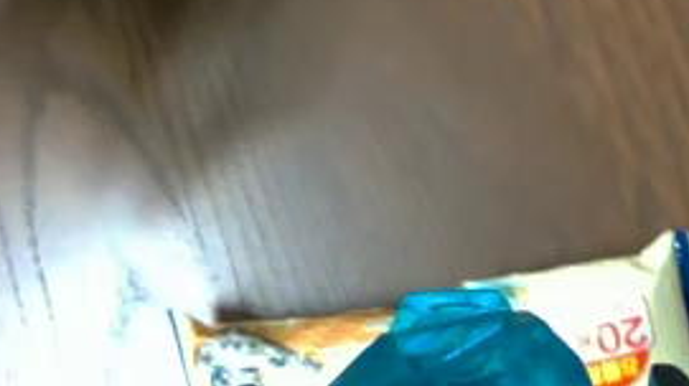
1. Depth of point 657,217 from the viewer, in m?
0.345 metres.
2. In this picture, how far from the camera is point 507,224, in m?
0.358 metres.
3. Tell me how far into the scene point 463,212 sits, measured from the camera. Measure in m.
0.363 metres.
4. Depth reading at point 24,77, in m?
0.413 metres.
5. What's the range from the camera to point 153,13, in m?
0.402 metres.
